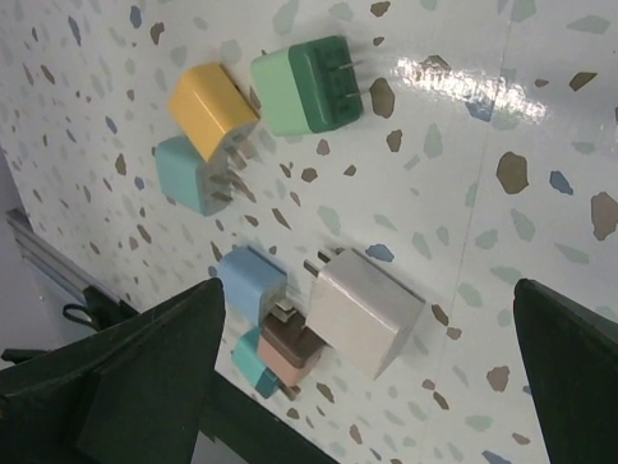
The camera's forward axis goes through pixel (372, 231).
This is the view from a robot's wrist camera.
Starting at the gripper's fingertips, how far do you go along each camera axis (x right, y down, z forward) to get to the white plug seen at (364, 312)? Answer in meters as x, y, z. (-0.003, 0.026, 0.122)
